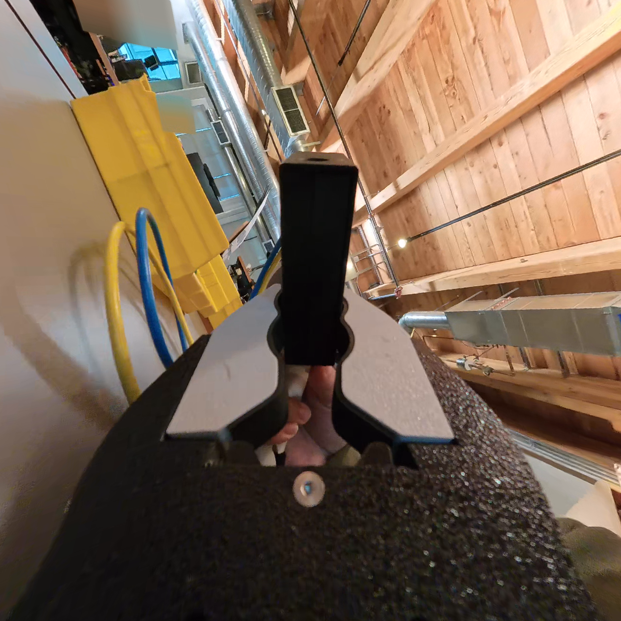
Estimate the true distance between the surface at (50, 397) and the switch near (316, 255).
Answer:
roughly 106 millimeters
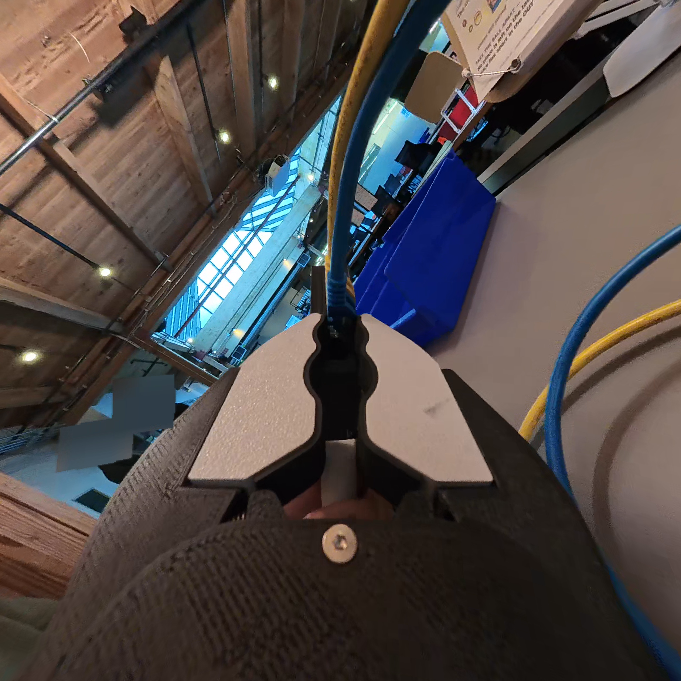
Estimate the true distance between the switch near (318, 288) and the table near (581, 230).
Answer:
roughly 224 millimeters
